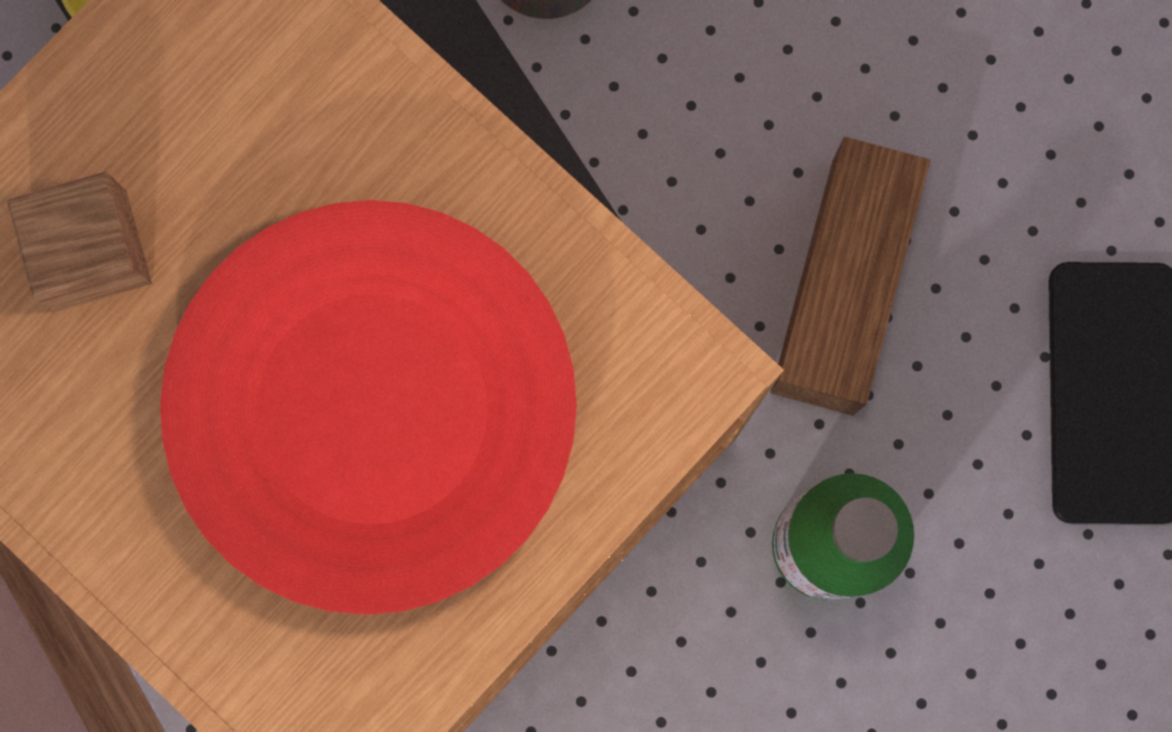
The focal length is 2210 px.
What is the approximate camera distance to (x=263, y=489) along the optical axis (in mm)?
899

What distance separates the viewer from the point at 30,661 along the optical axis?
2.033m

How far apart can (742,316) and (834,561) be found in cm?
21.1

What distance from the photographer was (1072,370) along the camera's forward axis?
4.029 ft

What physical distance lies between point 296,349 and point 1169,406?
545 millimetres

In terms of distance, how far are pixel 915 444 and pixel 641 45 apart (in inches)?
10.81

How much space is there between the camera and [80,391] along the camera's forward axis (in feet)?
2.993

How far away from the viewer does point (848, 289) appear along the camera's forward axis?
3.866 feet

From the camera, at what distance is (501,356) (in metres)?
0.904

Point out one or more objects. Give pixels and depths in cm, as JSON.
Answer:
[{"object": "bottle", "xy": [843, 538], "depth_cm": 104.5}, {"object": "block", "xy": [851, 276], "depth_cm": 117.9}]

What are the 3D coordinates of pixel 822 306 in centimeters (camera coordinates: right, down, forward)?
(12.6, -3.1, 117.7)

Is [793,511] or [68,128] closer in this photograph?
[68,128]

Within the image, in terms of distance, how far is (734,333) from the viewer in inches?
35.93

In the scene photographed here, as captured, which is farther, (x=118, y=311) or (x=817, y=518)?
(x=817, y=518)

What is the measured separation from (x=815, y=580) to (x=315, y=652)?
298mm

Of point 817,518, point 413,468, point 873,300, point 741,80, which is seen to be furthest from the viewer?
point 741,80

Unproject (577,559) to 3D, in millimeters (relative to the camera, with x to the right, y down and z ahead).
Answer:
(-4, 79, 902)

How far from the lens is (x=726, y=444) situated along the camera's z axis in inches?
47.10
